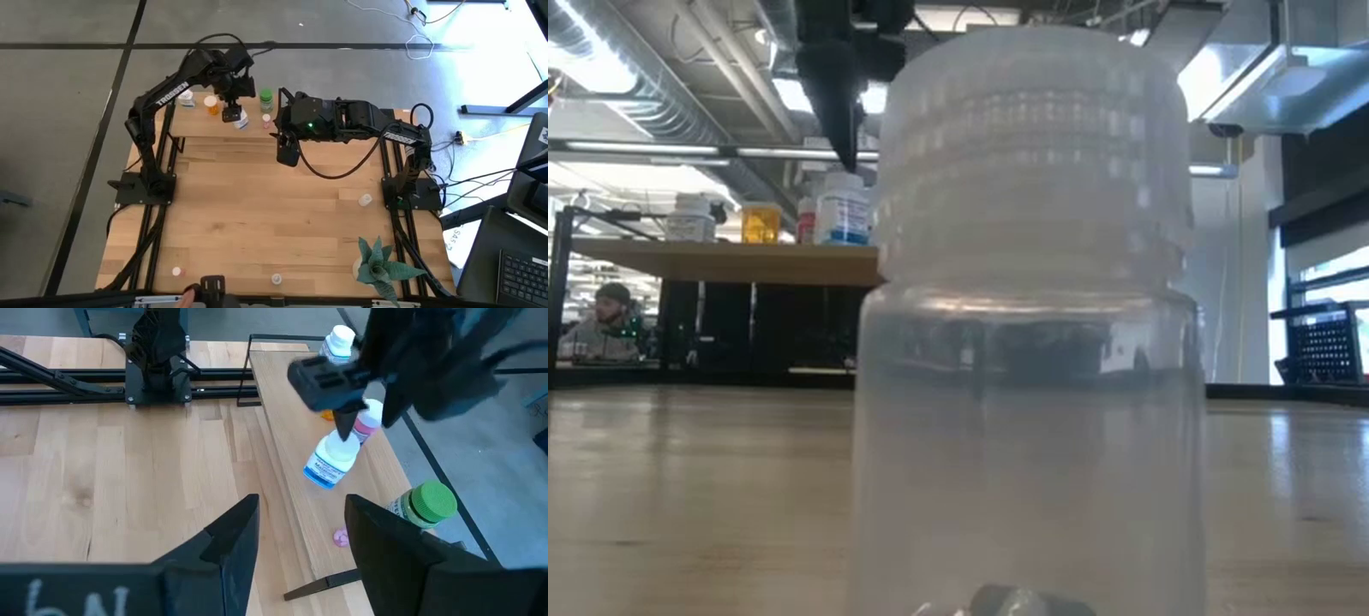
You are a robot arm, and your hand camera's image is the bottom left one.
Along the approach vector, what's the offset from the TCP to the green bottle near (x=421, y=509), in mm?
166 mm.
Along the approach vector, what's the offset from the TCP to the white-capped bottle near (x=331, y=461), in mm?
220 mm.
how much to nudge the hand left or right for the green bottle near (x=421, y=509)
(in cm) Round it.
15 cm to the right.
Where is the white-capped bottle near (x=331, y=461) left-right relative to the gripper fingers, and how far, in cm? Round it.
6 cm to the right.
